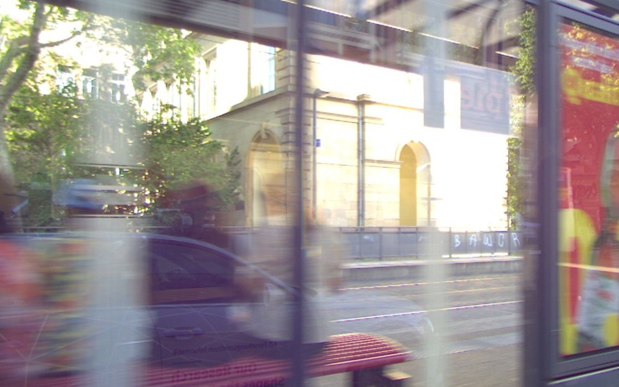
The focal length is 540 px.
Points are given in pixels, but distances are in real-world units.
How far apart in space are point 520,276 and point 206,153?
21353 millimetres

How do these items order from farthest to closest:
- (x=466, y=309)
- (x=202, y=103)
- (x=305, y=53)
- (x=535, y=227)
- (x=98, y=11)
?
(x=202, y=103)
(x=466, y=309)
(x=535, y=227)
(x=305, y=53)
(x=98, y=11)

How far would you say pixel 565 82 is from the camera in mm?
2889

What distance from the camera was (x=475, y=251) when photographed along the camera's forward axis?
18227 mm

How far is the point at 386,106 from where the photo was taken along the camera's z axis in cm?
2350

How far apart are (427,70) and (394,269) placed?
11.3 m

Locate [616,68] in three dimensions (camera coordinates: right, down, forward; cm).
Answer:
(176, -69, 318)

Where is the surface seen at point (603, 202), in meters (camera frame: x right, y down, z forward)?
(1.65, 0.05, 3.09)

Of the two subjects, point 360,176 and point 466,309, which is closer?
point 466,309

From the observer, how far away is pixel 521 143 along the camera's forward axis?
2.82m

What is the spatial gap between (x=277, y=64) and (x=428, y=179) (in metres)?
0.83

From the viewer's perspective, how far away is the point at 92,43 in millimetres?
1657

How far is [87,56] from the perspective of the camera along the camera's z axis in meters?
1.69

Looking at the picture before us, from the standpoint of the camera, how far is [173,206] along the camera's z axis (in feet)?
7.39

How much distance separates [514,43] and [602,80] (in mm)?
649

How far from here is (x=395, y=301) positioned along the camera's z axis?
9057mm

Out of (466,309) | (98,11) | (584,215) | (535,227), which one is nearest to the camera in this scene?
(98,11)

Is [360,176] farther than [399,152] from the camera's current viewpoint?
No

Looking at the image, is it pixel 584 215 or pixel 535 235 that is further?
pixel 584 215

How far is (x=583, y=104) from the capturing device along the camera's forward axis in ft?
9.81

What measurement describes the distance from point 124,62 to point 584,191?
2.46 m

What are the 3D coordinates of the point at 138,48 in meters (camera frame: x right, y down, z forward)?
(-0.55, -0.45, 1.76)

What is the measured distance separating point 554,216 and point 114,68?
7.16ft
